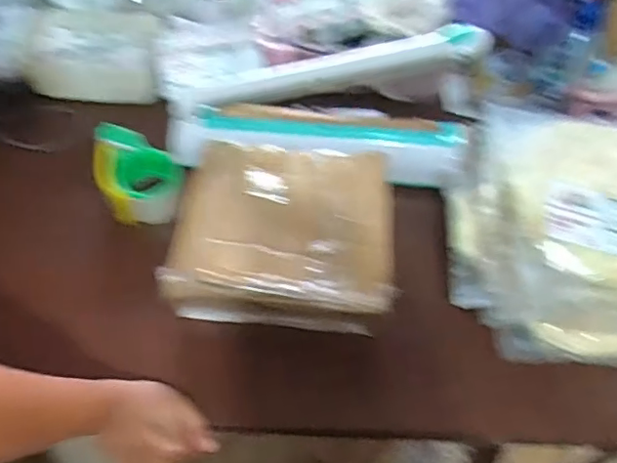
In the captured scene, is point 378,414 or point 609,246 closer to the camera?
point 609,246

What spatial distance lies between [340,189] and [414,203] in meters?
0.11

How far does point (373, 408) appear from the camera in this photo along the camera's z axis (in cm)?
66.3

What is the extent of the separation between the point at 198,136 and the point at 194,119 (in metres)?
0.02

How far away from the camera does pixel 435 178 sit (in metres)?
0.71

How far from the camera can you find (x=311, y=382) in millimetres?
685

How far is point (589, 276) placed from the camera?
0.49 meters

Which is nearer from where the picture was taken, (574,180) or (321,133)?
(574,180)

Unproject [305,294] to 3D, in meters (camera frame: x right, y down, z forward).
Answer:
(-0.004, 0.065, 0.572)

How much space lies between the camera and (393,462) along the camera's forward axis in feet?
3.81

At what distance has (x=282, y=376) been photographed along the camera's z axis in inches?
27.13

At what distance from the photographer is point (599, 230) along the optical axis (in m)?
0.52

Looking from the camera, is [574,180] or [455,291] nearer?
[574,180]

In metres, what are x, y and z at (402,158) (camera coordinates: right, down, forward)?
(0.120, -0.093, 0.710)

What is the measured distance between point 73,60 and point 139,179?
28.0cm

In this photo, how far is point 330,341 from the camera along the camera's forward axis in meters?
0.68

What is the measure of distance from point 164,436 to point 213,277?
163mm

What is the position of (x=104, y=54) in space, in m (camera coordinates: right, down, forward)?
(-0.312, -0.272, 0.854)

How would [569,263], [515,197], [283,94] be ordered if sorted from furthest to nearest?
1. [283,94]
2. [515,197]
3. [569,263]

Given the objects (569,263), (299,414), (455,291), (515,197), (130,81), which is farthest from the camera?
(130,81)

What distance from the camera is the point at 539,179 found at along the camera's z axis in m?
0.55

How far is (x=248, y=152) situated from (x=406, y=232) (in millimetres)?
226

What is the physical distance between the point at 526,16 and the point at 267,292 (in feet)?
1.67
